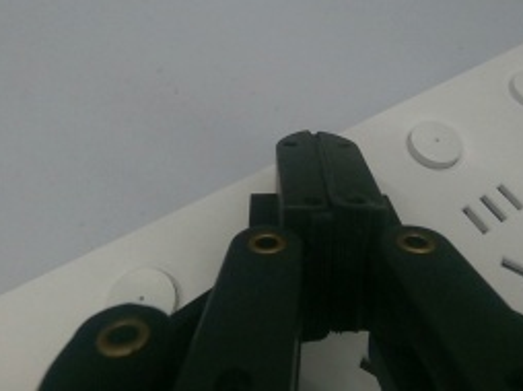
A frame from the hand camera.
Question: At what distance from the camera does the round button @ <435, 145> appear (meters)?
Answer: 0.120 m or so.

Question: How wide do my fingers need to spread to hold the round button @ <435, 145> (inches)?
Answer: 0.6 in or so.

